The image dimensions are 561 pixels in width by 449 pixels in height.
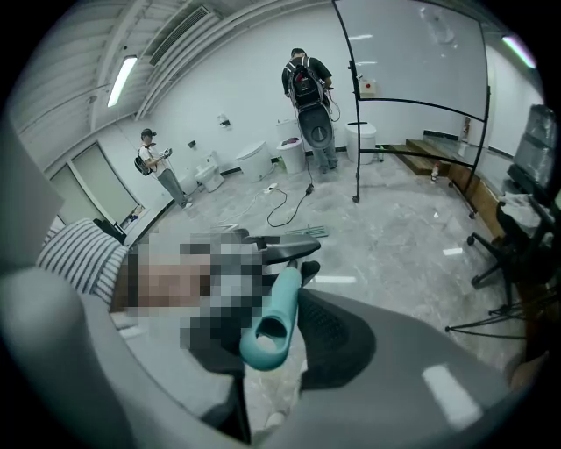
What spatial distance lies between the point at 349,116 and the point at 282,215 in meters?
2.00

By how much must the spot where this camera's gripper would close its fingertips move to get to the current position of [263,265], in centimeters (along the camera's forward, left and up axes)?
(5.1, 1.6, 0.2)

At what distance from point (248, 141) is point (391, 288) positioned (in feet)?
9.87

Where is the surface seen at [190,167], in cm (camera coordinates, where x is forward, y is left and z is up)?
(304.3, 249.2, 152.1)

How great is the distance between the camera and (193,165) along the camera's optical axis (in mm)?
2980

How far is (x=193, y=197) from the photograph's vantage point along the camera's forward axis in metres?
2.69

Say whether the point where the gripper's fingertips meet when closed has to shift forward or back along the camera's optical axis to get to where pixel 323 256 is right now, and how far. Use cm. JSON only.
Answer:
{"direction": "forward", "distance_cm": 77.3}

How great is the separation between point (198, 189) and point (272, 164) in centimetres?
197.3

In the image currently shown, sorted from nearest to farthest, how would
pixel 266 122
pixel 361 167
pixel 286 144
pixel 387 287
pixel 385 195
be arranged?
pixel 387 287 → pixel 385 195 → pixel 361 167 → pixel 286 144 → pixel 266 122

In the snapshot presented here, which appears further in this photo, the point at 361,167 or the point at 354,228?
the point at 361,167

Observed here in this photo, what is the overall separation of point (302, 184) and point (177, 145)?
11.562 feet

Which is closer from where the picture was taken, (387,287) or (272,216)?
(387,287)

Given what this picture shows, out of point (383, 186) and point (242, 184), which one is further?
point (242, 184)

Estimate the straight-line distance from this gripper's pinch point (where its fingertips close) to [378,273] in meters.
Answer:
0.86

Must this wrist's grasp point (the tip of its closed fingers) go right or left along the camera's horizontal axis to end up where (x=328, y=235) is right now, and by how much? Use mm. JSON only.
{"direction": "right", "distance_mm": 367}

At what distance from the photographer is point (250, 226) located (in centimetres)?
134.2

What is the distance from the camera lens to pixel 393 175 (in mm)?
1271

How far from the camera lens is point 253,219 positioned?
140.2 cm

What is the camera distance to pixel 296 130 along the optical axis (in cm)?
180.3

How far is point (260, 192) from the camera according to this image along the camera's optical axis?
1.80m

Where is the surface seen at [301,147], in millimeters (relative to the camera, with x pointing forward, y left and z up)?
(1773, -295, 1111)

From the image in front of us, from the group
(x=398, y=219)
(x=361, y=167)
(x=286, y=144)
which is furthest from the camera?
(x=286, y=144)

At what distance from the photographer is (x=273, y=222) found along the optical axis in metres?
1.28

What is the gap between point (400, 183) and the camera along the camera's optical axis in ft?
3.76

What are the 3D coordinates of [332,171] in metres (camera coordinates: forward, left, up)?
(1.671, -0.693, 0.711)

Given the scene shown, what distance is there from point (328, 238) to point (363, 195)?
25.70 inches

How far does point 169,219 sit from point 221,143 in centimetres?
199.0
